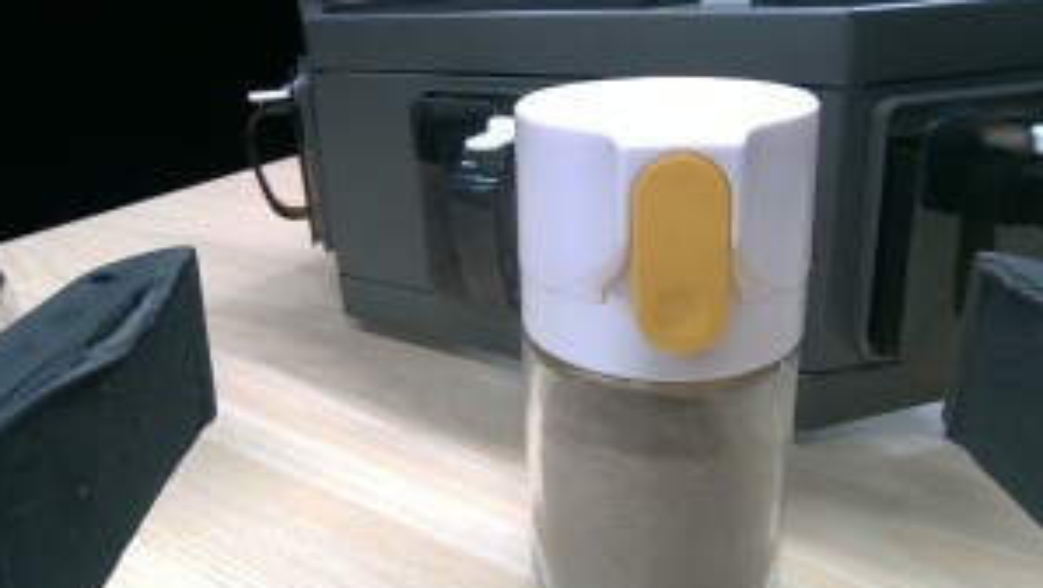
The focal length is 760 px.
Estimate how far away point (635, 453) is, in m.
0.145
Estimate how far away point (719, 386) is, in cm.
13.8
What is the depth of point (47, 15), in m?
1.232
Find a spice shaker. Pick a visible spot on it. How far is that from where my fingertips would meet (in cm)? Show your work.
Where the fingertips would meet: at (563, 265), depth ≈ 11.2 cm
Spice shaker: at (666, 159), depth ≈ 11.5 cm
Forward = object depth − fingertip depth = 11.5 − 11.2 = 0.3 cm
Right of the fingertips ≈ 1.6 cm
Down from the fingertips ≈ -1.6 cm
Straight-line distance = √(forward² + right² + down²) = √(0.3² + 1.6² + (-1.6)²) = 2.3 cm
